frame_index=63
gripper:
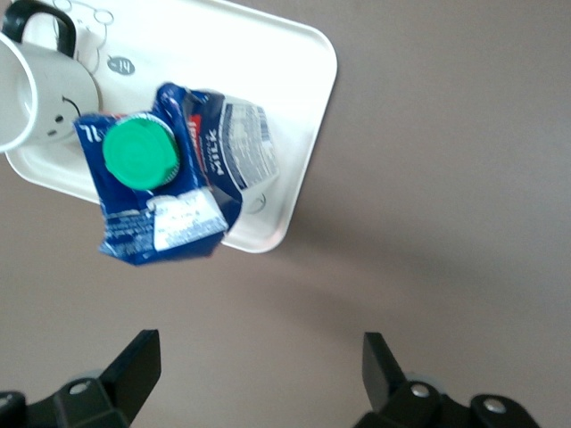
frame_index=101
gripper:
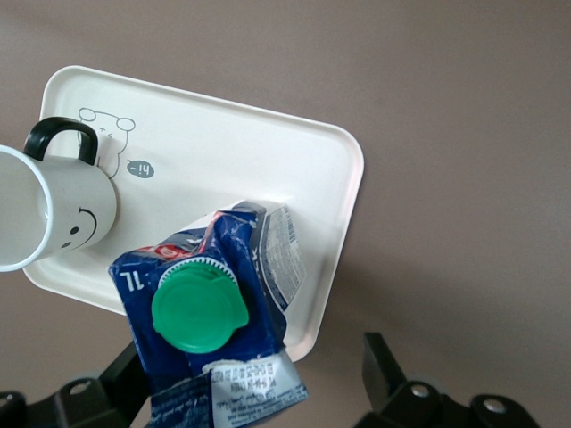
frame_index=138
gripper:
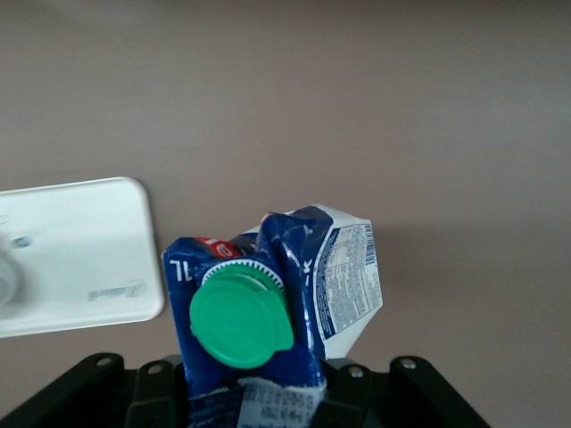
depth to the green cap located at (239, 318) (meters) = 0.094
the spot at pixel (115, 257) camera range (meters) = 0.524
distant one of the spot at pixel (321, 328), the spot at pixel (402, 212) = spot at pixel (402, 212)
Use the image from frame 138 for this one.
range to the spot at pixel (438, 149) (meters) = 0.500
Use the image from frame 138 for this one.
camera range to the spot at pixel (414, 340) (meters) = 0.538
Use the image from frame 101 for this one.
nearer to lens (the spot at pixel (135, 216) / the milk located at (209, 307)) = milk located at (209, 307)
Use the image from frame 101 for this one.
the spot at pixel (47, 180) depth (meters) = 0.255
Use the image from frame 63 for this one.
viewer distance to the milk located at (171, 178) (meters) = 0.158
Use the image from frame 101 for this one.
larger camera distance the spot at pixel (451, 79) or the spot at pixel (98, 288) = spot at pixel (98, 288)
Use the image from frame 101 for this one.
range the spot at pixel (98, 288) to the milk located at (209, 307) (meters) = 0.305
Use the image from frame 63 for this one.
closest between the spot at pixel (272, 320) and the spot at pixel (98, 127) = spot at pixel (98, 127)
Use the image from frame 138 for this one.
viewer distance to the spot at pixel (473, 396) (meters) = 0.549
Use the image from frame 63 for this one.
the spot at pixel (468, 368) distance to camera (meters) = 0.382
